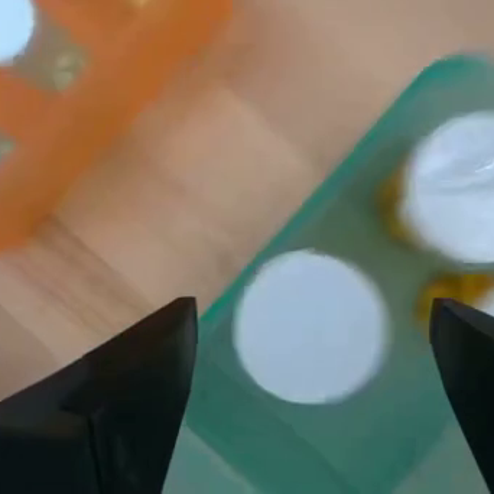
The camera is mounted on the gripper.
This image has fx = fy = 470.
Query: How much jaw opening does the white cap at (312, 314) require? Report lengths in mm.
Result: Around 44 millimetres, I'd say.
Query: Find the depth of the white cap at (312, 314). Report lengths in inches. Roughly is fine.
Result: About 5 inches from the camera.
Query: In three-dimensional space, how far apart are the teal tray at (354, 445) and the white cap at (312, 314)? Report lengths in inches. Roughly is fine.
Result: 4 inches
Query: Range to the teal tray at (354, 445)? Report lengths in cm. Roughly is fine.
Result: 20 centimetres from the camera.
